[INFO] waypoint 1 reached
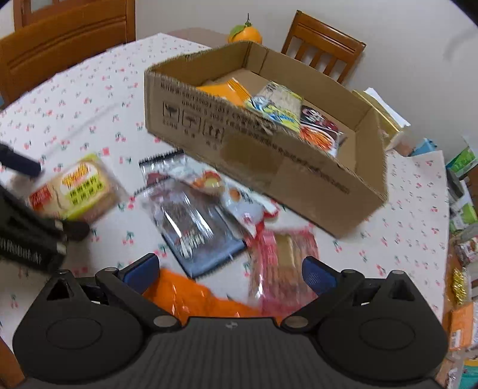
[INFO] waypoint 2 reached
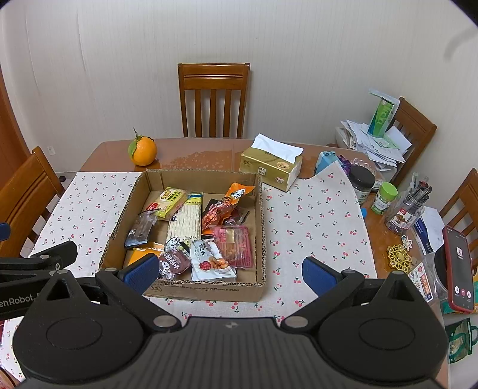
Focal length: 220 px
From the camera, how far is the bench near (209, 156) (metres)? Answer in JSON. {"result_m": 0.627}
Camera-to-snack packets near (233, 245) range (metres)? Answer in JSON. {"result_m": 0.372}
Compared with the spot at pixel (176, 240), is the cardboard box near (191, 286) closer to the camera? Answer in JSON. {"result": true}
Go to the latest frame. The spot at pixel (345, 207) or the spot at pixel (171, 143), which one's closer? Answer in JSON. {"result": "spot at pixel (345, 207)"}
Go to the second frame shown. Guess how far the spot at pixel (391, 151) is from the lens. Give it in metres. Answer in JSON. {"result_m": 0.946}
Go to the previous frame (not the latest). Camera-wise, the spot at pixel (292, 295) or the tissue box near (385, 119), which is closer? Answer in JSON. {"result": "spot at pixel (292, 295)"}
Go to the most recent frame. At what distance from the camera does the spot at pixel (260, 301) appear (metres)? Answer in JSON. {"result_m": 0.348}
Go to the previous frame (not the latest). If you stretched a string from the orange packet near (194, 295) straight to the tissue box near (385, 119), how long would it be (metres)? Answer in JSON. {"result_m": 0.439}
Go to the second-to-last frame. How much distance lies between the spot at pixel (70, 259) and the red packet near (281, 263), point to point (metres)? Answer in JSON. {"result_m": 0.174}
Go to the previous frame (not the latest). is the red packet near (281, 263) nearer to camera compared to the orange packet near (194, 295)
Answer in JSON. {"result": false}
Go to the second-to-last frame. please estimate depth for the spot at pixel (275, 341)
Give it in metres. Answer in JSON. {"result_m": 0.048}
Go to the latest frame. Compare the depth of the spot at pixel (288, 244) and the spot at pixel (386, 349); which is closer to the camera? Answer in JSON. {"result": "spot at pixel (386, 349)"}
